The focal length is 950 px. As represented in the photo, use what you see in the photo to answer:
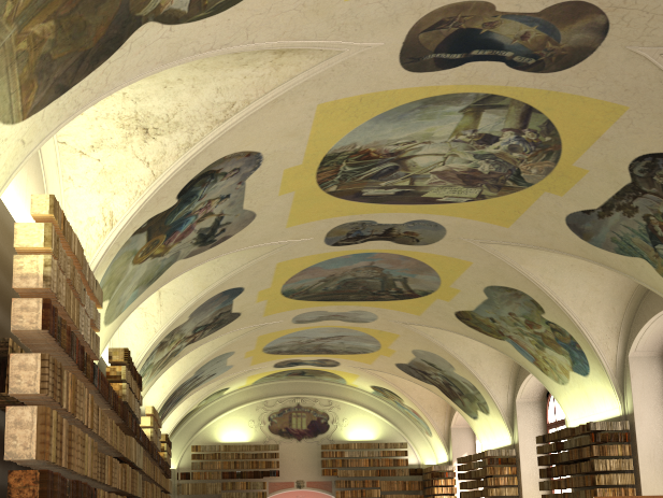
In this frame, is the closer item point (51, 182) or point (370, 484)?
point (51, 182)

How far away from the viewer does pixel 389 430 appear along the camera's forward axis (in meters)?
38.0

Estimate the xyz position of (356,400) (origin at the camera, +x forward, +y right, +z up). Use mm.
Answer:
(38128, 995, -6098)

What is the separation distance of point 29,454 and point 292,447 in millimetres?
30036

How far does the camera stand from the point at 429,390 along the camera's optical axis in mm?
35455

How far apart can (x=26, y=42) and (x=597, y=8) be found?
6774mm

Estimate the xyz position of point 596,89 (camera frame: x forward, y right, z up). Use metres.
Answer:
(13.01, 3.49, 2.08)

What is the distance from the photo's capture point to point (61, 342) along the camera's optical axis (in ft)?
29.5

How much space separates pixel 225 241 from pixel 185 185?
3.92 meters

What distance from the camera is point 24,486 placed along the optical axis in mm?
7807

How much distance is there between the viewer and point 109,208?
40.4 ft

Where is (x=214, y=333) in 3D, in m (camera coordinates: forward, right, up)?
(24.42, -3.03, -2.19)

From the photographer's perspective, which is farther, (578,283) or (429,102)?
(578,283)

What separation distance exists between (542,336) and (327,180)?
361 inches

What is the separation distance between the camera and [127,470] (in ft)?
51.8

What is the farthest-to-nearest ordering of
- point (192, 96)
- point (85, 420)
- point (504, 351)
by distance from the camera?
point (504, 351) > point (192, 96) > point (85, 420)

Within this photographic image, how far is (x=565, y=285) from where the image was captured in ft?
67.1

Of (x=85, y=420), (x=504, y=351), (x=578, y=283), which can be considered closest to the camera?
(x=85, y=420)

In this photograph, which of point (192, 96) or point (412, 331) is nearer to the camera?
point (192, 96)

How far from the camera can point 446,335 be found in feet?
89.6

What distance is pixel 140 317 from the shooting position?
19.7 meters

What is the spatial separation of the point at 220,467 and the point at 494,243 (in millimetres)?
20092

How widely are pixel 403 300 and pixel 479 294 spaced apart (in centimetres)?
268
